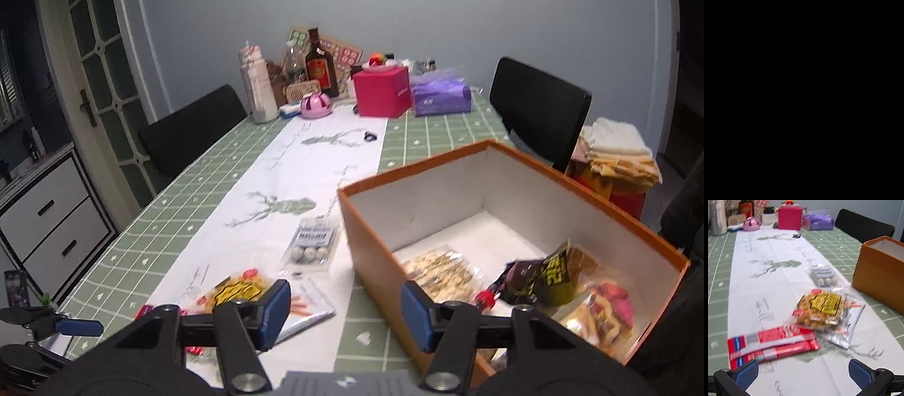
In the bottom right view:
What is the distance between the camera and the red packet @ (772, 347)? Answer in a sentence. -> It's roughly 236mm from the lens.
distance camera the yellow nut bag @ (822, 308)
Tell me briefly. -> Approximately 270mm.
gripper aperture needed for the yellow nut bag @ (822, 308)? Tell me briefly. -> The yellow nut bag @ (822, 308): about 92mm.
